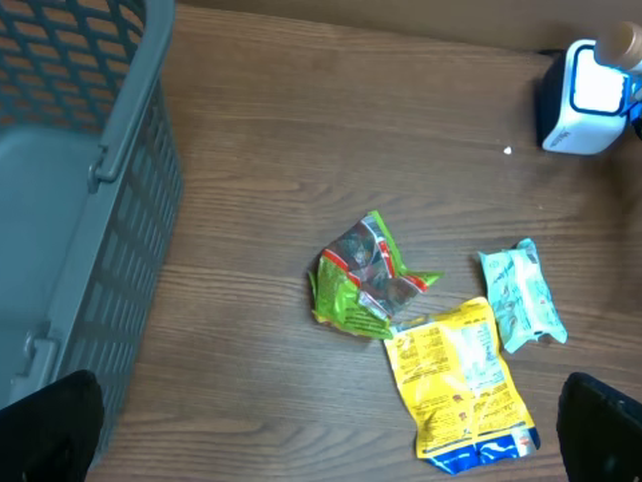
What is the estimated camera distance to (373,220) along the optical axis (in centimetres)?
53.5

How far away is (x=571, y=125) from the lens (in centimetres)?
54.5

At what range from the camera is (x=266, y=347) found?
0.49 meters

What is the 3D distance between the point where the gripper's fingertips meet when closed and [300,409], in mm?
412

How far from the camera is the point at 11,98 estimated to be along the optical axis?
464 millimetres

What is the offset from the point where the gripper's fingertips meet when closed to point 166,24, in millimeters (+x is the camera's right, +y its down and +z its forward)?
(-99, -173, 184)

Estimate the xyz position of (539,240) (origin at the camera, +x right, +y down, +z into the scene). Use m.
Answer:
(0.283, -0.001, 0.558)

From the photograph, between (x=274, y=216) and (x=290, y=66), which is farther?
(x=290, y=66)

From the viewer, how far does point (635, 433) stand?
69 mm

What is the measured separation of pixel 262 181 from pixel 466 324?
0.30 meters

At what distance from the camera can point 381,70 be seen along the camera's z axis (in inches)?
24.12

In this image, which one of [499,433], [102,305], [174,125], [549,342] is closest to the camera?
[102,305]

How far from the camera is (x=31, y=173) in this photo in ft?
1.65

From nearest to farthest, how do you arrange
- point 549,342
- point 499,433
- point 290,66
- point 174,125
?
point 499,433
point 549,342
point 174,125
point 290,66

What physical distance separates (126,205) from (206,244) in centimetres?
21.7

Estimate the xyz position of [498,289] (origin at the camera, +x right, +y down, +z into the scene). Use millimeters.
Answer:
(210, 58, 510)

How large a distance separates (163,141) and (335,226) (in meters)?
0.24

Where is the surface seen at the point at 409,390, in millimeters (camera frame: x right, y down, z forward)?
(99, 166, 483)

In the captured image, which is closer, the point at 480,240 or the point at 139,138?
the point at 139,138

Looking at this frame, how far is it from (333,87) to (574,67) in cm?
30.9

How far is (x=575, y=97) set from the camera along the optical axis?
54.4 cm

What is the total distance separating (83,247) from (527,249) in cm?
48.1

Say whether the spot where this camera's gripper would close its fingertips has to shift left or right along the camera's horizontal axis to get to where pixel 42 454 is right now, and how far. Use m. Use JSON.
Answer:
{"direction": "left", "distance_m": 0.049}

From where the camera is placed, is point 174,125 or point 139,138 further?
point 174,125

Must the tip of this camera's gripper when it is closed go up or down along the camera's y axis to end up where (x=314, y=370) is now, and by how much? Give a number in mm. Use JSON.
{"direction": "down", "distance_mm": 112}

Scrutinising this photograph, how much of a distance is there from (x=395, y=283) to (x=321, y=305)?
0.09 meters

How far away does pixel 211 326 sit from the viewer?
495 mm
